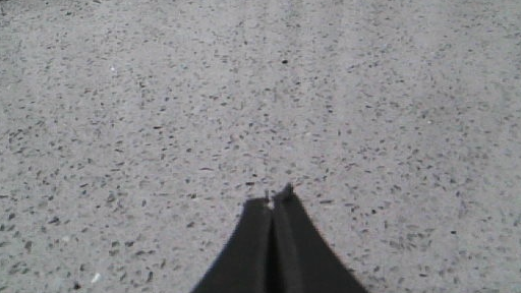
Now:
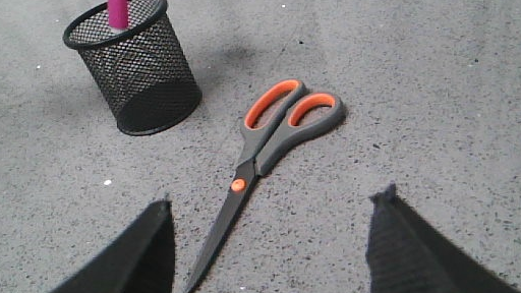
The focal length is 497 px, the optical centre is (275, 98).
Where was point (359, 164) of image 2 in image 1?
[72, 16]
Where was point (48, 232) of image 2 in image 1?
out of view
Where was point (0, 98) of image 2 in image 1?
out of view
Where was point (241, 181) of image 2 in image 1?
out of view
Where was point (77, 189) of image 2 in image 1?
out of view
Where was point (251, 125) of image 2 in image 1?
out of view
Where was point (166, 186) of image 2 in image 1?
out of view
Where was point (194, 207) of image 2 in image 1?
out of view
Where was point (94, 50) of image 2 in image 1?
out of view
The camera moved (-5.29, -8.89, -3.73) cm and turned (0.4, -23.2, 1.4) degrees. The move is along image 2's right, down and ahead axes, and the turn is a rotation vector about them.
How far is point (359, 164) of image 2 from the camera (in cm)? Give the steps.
Same point in image 1: (72, 16)
Lens distortion: small
Corrected for the turn = (72, 16) rotated by (-0.4, 23.2, -1.4) degrees = (282, 28)
Parallax in y = 28 − 164 = -136 px
Pixels from centre = 28 − 98 = -70 px
Depth = (focal length × move down − pixels from centre × move ahead) / parallax = (497 × (-8.89) − (-70) × (-3.73)) / (-136) = (-4418.33 − 261.1) / (-136) = -4679.43 / (-136) = 34.4 cm
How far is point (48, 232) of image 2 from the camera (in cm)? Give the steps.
Same point in image 1: out of view, so can't triangulate
Depth ≈ 36.8 cm
